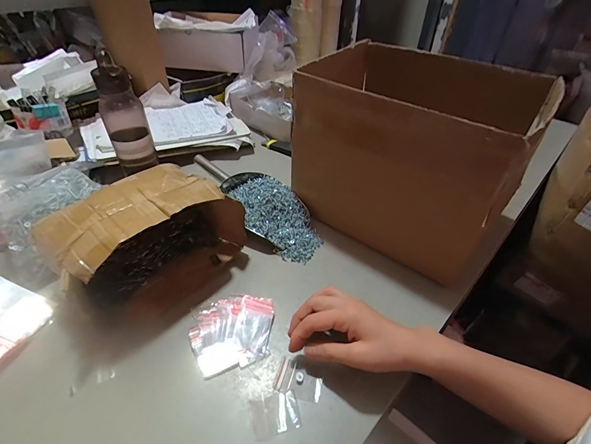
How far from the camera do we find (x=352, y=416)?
0.349m

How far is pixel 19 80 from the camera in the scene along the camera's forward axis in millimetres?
676

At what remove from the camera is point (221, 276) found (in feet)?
1.601

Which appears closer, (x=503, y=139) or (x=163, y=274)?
(x=503, y=139)

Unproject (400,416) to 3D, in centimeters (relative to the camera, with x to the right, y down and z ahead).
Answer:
(12.9, 23.9, 39.3)

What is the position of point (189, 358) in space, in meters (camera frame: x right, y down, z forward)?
(-0.128, 0.165, 0.389)

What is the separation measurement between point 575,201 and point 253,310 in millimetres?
645

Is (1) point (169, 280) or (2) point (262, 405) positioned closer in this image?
(2) point (262, 405)

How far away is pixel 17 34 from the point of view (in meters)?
0.853

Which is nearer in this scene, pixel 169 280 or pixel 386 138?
pixel 386 138

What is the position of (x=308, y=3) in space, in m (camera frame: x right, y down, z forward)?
(0.044, -0.759, 1.113)

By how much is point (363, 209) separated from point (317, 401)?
29.2 centimetres

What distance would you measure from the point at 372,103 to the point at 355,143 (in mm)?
66

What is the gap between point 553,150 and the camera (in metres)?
0.844

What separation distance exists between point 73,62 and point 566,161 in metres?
1.141

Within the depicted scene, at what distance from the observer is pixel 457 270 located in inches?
19.76

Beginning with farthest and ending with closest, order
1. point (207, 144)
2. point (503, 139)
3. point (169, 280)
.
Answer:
point (207, 144) > point (169, 280) > point (503, 139)

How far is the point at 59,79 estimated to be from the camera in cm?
67.3

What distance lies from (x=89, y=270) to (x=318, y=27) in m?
1.175

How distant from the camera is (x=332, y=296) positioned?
0.397m

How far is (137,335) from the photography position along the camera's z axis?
406 mm

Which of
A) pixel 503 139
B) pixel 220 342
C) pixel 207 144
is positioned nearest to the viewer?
pixel 503 139

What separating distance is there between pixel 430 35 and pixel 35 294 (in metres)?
2.725
